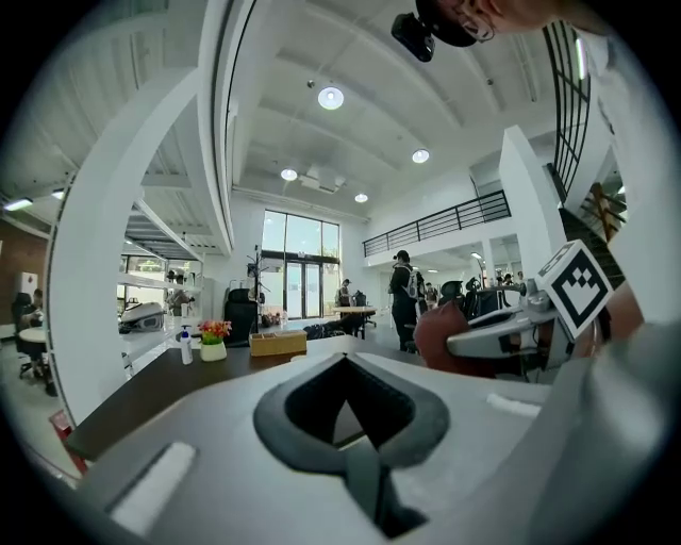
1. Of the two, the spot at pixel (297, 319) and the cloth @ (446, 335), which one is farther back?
Comparing how far the spot at pixel (297, 319) and the cloth @ (446, 335) are from the camera, the farther is the spot at pixel (297, 319).
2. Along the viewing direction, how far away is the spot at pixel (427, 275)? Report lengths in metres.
The range from the camera to the spot at pixel (427, 275) is 5.83m.
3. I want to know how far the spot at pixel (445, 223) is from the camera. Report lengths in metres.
The distance between the camera and the spot at pixel (445, 223) comes out to 4.34m.
